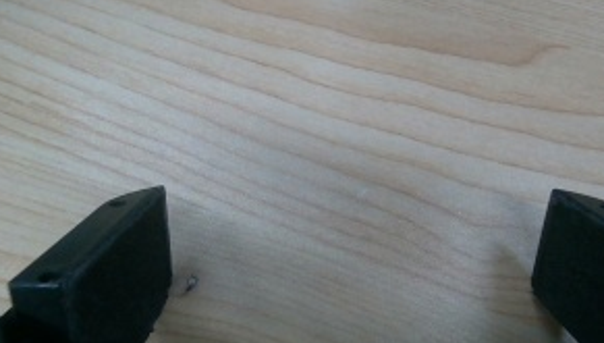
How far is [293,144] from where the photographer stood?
0.120m

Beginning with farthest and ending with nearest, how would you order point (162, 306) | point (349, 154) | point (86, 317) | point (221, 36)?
point (221, 36), point (349, 154), point (162, 306), point (86, 317)

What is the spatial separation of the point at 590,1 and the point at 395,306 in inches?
4.65

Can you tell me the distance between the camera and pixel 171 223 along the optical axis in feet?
0.362

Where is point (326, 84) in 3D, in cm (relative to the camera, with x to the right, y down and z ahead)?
(0.7, -2.5, 12.9)

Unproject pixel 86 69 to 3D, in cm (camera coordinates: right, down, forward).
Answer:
(-6.3, -3.0, 13.4)

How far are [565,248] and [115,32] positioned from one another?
13.4 cm

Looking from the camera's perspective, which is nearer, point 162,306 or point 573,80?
point 162,306

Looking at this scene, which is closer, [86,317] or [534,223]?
[86,317]

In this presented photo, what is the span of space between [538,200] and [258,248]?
70 mm

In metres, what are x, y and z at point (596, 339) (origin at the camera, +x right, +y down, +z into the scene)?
(0.049, 0.028, 0.072)

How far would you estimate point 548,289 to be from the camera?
0.294ft

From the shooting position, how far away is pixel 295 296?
10.1 cm

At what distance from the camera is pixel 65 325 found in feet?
0.193

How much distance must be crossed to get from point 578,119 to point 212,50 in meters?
0.105

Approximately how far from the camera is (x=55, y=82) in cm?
13.2

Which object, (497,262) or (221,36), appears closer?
(497,262)

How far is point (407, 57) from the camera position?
0.133 meters

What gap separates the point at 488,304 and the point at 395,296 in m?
0.021

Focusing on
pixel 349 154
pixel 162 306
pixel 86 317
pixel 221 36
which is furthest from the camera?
pixel 221 36

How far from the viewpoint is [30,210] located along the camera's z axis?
11.2 centimetres

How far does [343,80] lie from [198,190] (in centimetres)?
5.1

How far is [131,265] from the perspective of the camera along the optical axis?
75mm
